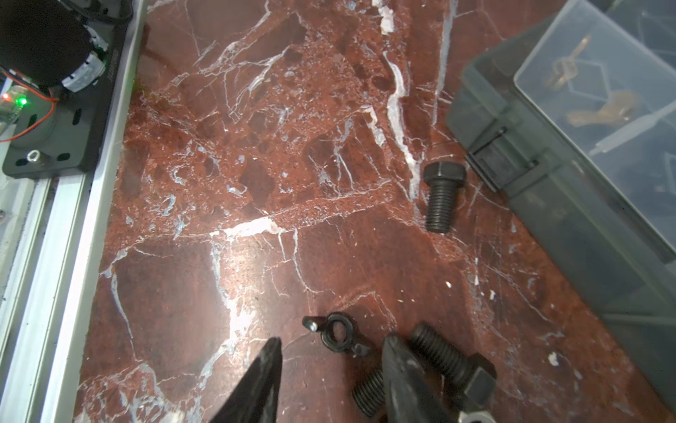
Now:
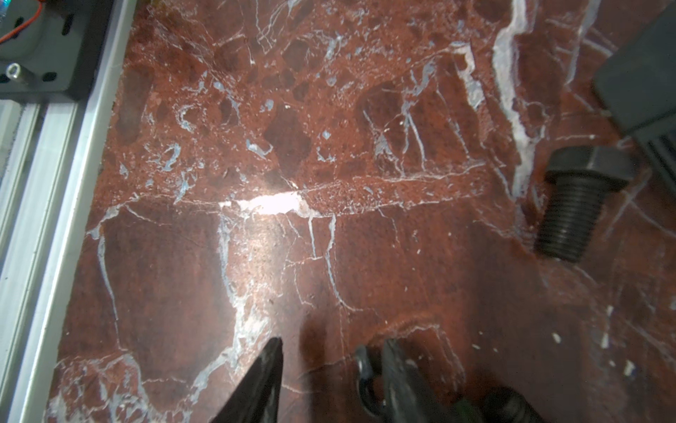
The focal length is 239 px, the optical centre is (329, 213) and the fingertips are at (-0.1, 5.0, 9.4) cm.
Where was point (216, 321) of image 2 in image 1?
[215, 321]
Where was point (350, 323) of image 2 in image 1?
[315, 302]
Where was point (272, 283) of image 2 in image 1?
[256, 285]
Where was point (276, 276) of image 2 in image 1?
[258, 279]
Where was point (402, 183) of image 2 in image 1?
[340, 200]
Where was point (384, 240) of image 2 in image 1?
[332, 240]
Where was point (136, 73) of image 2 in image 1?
[135, 146]
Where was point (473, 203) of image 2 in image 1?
[387, 207]
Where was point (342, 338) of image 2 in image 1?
[311, 314]
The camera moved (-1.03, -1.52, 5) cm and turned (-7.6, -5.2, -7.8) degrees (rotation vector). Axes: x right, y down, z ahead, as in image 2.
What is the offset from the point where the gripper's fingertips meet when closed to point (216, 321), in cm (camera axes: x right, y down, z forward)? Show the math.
In image 1: (215, 321)
Lens distortion: small
Without the rotation = (215, 321) rotated by (7.6, 5.2, 7.8) degrees = (235, 268)
Shift in y = 268 − 321 = -53 px
Pixels from centre = 268 − 213 = 55 px
Depth = (focal length × move down − pixels from centre × move ahead) ÷ shift = (239 × (-1.52) − 55 × 5) ÷ (-53) = (-363.28 − 275) ÷ (-53) = -638.28 ÷ (-53) = 12.0 cm
Right of the camera ≈ -5.7 cm
Down from the camera ≈ 5.1 cm
From the fingertips = (right, down, depth) − fingertips = (-5.7, 5.1, 12.0) − (-0.1, 5.0, 9.4) = (-5.6, 0.1, 2.6) cm
Between the fingers? no
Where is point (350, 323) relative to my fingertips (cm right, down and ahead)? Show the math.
In image 1: (315, 302)
Lens distortion: small
Without the rotation = (315, 302) rotated by (7.6, 5.2, 7.8) degrees = (327, 266)
Shift in y = 266 − 323 = -57 px
Pixels from centre = 266 − 213 = 53 px
Depth = (focal length × move down − pixels from centre × move ahead) ÷ shift = (239 × (-1.52) − 53 × 5) ÷ (-57) = (-363.28 − 265) ÷ (-57) = -628.28 ÷ (-57) = 11.0 cm
Right of the camera ≈ 1.0 cm
Down from the camera ≈ 4.8 cm
From the fingertips = (right, down, depth) − fingertips = (1.0, 4.8, 11.0) − (-0.1, 5.0, 9.4) = (1.1, -0.2, 1.6) cm
Between the fingers? no
